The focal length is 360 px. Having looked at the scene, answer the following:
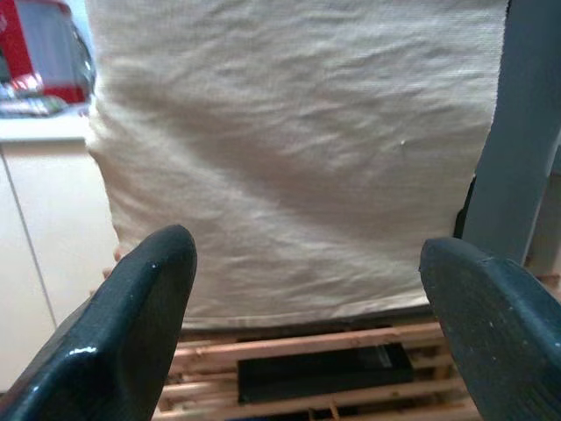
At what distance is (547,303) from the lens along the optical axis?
62 millimetres

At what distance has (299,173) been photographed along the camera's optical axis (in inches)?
11.62

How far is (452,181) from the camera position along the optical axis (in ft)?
1.04

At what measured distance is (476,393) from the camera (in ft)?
0.25

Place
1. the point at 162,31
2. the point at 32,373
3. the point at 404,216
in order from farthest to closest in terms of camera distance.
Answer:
the point at 404,216
the point at 162,31
the point at 32,373

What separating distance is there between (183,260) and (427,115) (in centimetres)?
25.2

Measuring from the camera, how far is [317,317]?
36.9cm

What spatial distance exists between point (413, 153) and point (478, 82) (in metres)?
0.07

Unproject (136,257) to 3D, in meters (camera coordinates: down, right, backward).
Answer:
(0.010, -0.032, -0.075)

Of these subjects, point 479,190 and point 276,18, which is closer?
point 276,18

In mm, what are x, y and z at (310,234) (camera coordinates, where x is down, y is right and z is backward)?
(22, 24, -328)

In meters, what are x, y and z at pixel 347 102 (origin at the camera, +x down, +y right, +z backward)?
(-0.082, 0.048, -0.270)

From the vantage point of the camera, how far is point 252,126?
27.2 centimetres

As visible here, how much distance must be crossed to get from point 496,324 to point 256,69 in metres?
0.23

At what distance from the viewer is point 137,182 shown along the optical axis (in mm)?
288

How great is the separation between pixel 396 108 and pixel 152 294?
9.99 inches

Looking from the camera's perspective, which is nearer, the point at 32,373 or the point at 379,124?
the point at 32,373

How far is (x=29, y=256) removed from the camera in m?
0.87

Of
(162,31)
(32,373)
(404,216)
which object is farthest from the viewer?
(404,216)

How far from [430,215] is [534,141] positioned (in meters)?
0.11

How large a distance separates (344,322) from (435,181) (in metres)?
0.18

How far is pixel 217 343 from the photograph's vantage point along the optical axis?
374 millimetres

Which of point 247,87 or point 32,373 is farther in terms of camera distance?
point 247,87
